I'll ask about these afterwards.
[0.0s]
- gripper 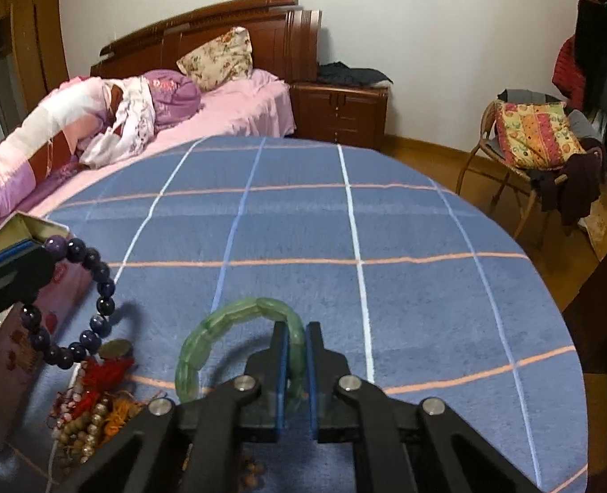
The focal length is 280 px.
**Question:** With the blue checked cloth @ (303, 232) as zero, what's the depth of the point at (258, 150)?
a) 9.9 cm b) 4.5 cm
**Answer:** a)

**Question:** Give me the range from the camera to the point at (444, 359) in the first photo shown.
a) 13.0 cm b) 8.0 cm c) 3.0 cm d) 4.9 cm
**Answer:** a)

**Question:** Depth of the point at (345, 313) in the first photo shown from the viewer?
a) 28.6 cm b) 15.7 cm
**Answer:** b)

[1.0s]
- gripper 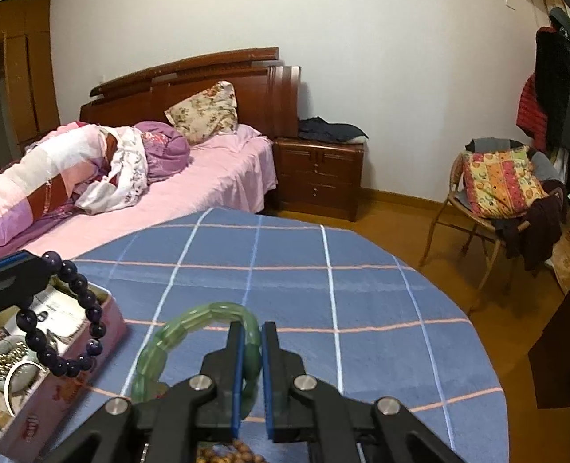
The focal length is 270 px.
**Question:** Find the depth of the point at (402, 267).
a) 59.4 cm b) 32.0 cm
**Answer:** b)

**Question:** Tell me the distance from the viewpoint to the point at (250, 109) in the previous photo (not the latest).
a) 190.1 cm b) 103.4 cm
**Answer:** b)

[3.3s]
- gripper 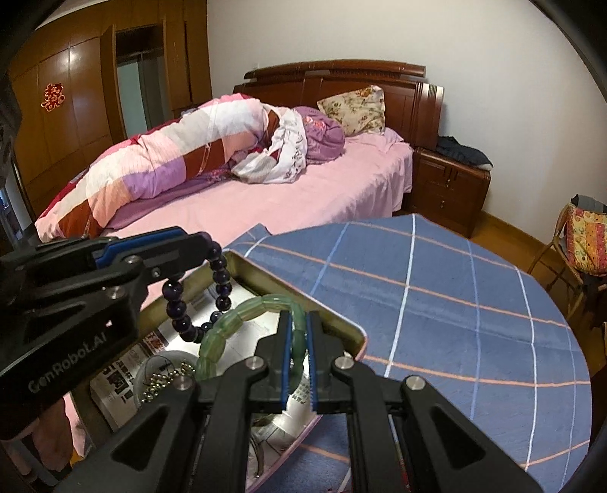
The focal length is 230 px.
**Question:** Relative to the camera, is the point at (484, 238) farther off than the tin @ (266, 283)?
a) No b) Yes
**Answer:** b)

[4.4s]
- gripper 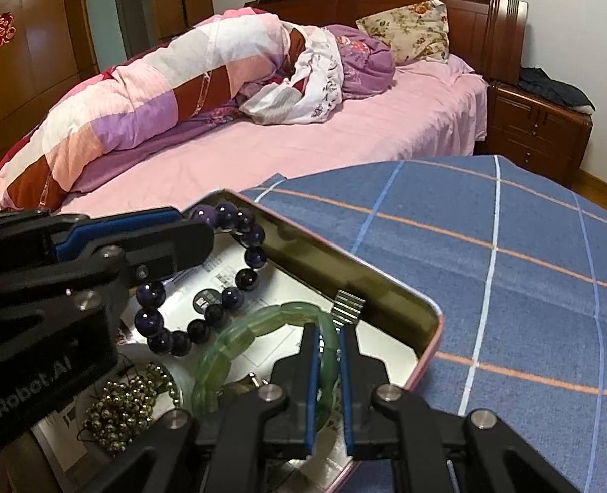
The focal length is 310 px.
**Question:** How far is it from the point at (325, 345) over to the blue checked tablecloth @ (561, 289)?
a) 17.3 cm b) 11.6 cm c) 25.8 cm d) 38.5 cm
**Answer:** a)

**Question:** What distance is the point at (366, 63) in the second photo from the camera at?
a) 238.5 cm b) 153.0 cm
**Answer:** b)

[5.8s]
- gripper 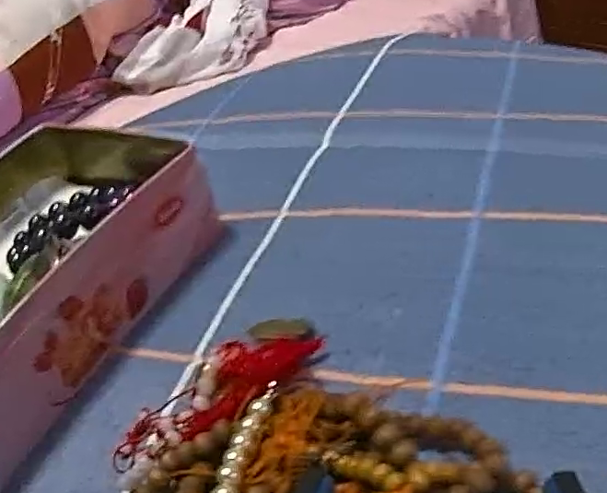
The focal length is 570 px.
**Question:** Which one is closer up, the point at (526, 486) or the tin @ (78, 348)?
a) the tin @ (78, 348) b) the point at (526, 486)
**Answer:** b)

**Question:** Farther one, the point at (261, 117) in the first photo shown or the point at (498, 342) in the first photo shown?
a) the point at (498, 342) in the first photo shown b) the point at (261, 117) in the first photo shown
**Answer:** b)

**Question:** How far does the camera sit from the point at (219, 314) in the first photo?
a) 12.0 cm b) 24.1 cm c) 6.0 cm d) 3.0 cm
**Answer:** a)

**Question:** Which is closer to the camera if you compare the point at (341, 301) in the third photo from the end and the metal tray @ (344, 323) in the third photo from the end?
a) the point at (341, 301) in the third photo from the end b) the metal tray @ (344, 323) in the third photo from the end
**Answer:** b)

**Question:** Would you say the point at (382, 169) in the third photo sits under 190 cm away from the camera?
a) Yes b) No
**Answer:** a)

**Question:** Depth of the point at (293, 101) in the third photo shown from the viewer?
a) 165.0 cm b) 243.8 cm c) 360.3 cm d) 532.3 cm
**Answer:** a)

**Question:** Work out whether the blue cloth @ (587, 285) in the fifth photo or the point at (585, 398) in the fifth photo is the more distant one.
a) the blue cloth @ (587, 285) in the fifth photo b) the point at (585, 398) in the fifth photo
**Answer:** a)

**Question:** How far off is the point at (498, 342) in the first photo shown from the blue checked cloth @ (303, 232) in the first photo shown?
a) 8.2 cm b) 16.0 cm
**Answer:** b)

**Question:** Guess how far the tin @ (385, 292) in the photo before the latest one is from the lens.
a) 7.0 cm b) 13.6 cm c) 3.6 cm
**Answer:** b)

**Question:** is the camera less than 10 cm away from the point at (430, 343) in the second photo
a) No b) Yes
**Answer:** a)

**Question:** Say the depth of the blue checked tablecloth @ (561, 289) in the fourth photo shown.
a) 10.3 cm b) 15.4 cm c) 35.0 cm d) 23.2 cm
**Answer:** b)

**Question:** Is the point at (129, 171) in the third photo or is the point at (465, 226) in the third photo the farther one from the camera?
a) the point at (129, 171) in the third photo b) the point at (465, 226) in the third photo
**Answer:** b)

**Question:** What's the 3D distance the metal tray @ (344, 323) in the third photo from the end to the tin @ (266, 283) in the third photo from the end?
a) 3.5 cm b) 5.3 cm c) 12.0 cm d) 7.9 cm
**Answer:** d)

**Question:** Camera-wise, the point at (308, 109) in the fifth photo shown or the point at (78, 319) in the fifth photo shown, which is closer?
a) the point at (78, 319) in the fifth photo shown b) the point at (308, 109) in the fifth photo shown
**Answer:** a)

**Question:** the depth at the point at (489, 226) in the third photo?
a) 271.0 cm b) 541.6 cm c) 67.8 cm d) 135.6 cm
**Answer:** d)

